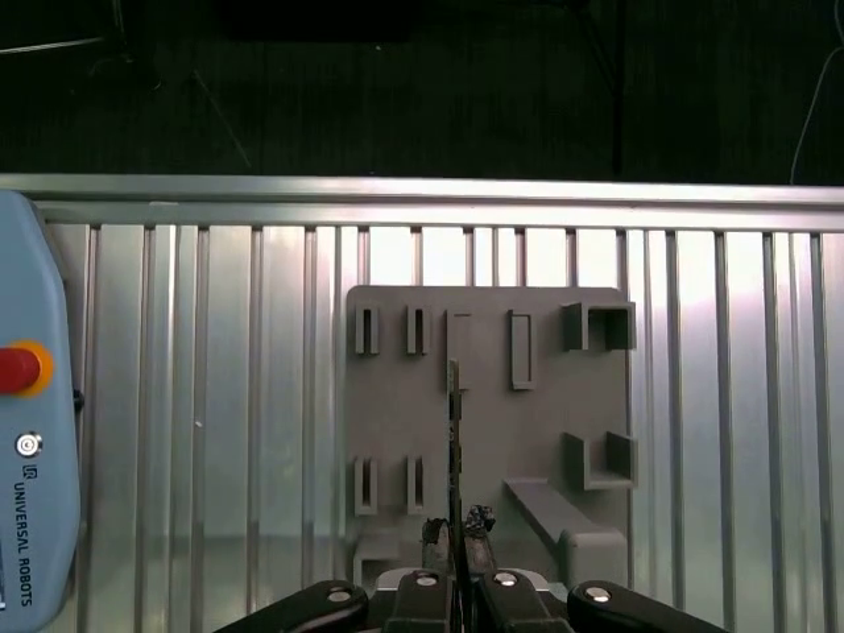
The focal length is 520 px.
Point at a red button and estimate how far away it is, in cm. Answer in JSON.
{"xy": [19, 363], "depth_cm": 32.2}
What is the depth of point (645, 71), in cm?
126.1
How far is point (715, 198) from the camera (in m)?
0.405
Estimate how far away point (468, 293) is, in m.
0.386
